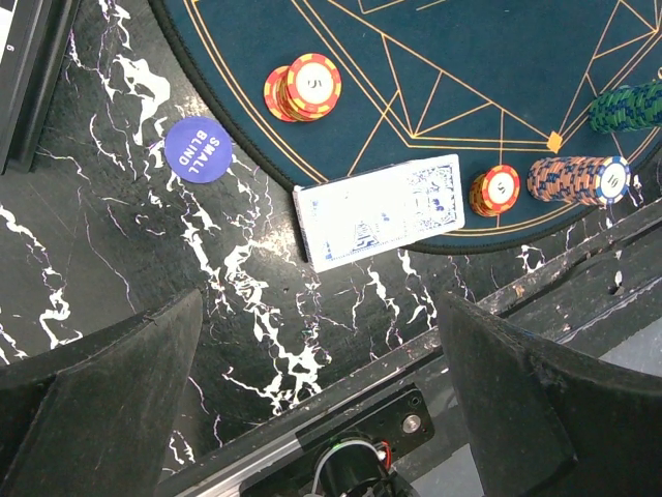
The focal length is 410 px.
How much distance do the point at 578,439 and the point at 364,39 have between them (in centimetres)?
31.5

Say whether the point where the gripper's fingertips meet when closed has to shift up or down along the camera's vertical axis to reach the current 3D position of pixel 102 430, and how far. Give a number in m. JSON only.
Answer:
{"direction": "down", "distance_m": 0.020}

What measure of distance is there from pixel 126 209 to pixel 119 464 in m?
0.236

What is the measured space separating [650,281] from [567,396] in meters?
0.549

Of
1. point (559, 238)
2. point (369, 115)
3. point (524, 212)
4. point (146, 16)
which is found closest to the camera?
point (146, 16)

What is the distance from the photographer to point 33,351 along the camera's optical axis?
295 millimetres

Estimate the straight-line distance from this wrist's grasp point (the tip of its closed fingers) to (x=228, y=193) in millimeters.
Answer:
189

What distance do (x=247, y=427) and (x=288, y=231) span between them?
0.594 ft

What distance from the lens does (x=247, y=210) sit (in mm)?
320

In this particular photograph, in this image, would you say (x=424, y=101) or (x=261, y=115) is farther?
(x=424, y=101)

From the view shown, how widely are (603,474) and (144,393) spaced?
0.100 meters

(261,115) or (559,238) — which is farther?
(559,238)

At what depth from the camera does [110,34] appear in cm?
26.6

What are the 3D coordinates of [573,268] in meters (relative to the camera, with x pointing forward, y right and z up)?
(0.446, 0.278, -0.019)

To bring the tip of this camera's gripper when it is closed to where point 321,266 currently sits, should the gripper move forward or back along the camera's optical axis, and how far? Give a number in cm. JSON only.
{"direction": "forward", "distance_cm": 17.3}

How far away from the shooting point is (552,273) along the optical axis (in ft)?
1.436

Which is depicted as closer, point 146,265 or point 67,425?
point 67,425

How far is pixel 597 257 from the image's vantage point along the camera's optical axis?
457 millimetres

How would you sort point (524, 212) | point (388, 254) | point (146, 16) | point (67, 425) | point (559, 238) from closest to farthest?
point (67, 425), point (146, 16), point (388, 254), point (524, 212), point (559, 238)

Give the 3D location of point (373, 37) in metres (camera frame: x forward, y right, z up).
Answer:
(0.316, 0.040, 0.168)

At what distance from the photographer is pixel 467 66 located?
13.59 inches

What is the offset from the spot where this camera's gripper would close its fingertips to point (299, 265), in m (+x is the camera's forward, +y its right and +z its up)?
(0.195, -0.018, 0.007)

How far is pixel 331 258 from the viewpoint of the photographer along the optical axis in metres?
0.323

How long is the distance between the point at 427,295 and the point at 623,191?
0.188 metres

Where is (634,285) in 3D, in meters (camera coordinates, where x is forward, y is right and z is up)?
(0.483, 0.375, -0.040)

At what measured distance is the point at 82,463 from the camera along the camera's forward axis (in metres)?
0.079

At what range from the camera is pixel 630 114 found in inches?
14.25
